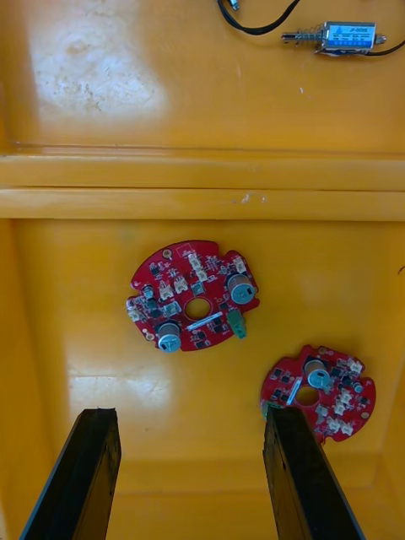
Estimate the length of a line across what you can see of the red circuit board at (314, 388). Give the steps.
Real span ≈ 8.9 cm
Opposite edges: (273, 369), (370, 415)
Apparent span = √((370 - 273)² + (415 - 369)²) = 107 px
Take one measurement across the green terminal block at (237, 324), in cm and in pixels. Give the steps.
Real span ≈ 2.1 cm
Opposite edges: (231, 311), (244, 336)
Apparent span = √((244 - 231)² + (336 - 311)²) = 28 px
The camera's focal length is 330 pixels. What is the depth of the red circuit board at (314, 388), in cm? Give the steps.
Distance = focal length · real span / apparent span = 330 · 8.9 / 107 = 27.4 cm
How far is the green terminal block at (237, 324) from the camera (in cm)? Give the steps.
Distance = focal length · real span / apparent span = 330 · 2.1 / 28 = 24.8 cm
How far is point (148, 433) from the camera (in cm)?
28.6
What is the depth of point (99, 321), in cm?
25.2
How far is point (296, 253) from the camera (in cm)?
24.1
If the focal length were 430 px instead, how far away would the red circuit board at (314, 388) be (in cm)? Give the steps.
Distance = focal length · real span / apparent span = 430 · 8.9 / 107 = 35.8 cm
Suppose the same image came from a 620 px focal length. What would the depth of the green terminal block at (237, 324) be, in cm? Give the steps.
Distance = focal length · real span / apparent span = 620 · 2.1 / 28 = 46.5 cm
